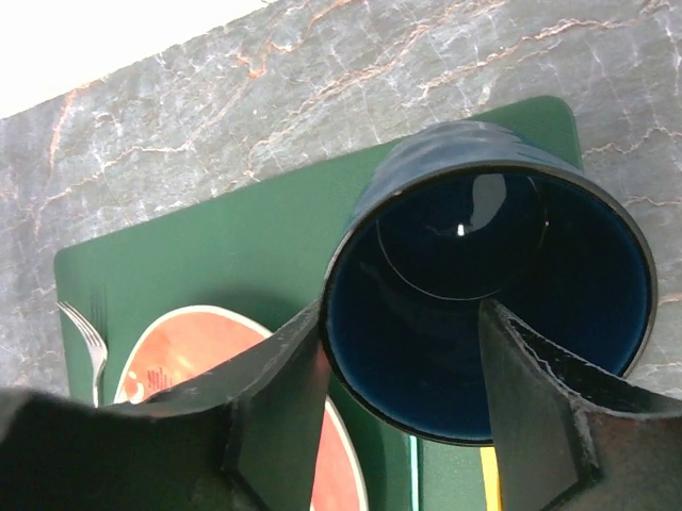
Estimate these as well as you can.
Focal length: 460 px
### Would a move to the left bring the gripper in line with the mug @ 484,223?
no

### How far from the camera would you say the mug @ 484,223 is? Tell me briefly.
Roughly 7.8 inches.

